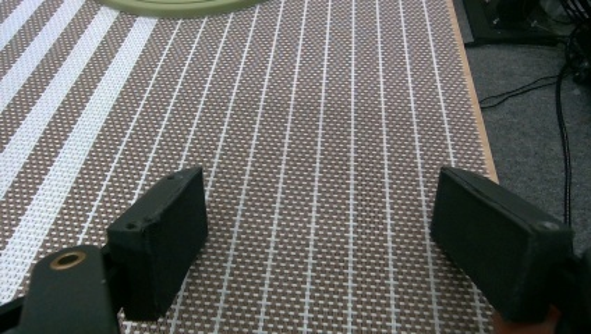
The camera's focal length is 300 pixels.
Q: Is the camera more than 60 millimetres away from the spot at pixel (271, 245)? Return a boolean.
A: True
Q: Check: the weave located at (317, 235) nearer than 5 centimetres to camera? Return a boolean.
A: False
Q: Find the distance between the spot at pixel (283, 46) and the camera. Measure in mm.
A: Somewhere near 148 millimetres.
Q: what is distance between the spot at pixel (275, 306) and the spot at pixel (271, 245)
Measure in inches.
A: It comes to 0.7 inches.
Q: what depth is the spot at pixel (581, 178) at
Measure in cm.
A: 86.8 centimetres, roughly.
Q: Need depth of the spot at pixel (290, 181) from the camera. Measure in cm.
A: Somewhere near 11.2 centimetres.
